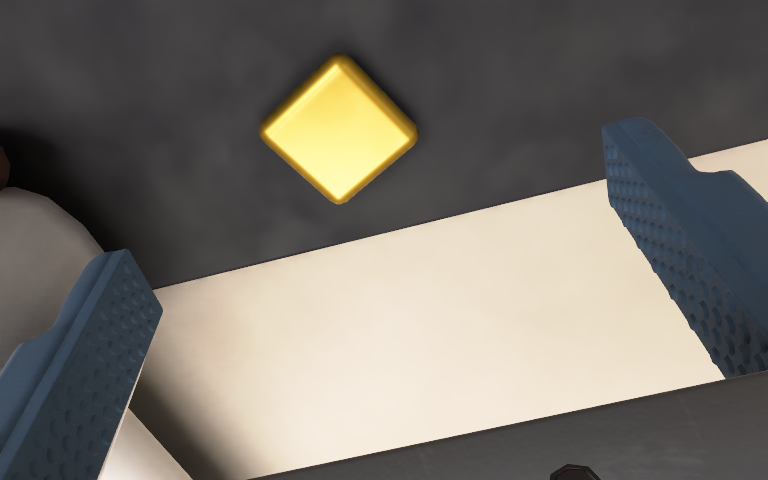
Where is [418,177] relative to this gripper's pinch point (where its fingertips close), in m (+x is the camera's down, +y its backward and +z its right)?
(-0.015, -0.043, 0.014)

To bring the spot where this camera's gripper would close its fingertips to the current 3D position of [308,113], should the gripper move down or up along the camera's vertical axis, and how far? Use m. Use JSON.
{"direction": "up", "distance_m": 0.030}

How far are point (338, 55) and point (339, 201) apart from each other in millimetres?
42

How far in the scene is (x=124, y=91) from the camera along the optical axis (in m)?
0.180

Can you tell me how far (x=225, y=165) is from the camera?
0.633 ft

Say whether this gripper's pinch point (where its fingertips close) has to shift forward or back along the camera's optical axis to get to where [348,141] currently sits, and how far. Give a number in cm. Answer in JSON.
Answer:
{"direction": "forward", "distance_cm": 2.7}

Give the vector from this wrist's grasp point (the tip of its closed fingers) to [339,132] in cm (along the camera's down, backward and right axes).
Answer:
(-2.6, -2.6, -0.8)

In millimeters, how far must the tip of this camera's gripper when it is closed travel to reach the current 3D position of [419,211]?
52

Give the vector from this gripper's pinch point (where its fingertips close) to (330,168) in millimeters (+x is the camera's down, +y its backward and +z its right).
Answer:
(-16, -31, -11)

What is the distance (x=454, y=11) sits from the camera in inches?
6.75

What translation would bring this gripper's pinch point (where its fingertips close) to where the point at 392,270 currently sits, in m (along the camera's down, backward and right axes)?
(0.014, -0.066, 0.007)

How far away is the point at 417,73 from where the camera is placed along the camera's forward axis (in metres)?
0.180

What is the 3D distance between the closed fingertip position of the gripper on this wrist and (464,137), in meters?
0.052

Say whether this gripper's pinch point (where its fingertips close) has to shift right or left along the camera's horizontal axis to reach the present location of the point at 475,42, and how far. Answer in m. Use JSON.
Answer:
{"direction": "right", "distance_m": 0.029}

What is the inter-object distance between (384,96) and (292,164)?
32 mm

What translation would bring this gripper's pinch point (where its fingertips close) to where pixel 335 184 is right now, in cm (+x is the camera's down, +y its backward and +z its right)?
(-1.2, -3.4, -1.0)

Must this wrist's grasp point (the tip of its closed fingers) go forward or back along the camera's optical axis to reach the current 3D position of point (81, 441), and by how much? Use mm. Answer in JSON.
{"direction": "back", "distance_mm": 33}

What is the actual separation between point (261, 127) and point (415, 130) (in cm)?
4.2

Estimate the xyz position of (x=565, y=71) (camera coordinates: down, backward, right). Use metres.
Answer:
(-0.046, -0.181, 0.050)

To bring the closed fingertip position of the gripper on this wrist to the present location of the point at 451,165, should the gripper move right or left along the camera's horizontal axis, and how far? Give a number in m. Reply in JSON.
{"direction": "right", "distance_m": 0.024}
